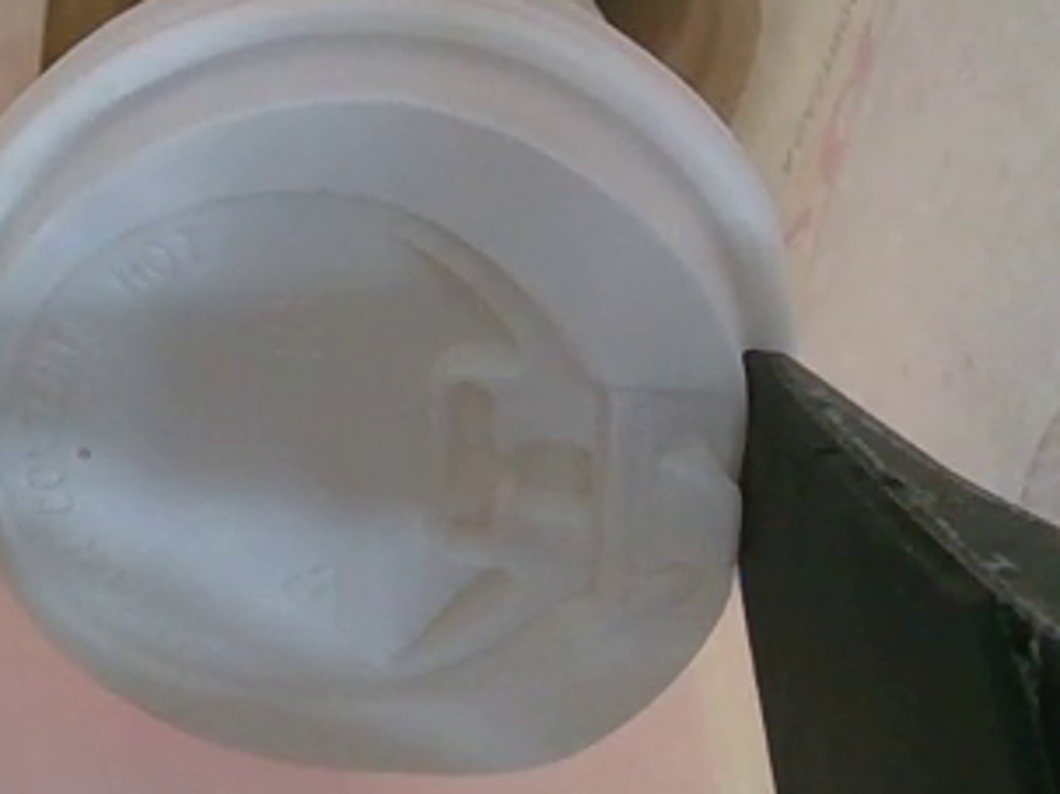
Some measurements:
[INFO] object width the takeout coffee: 8 cm
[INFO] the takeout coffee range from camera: 13 cm
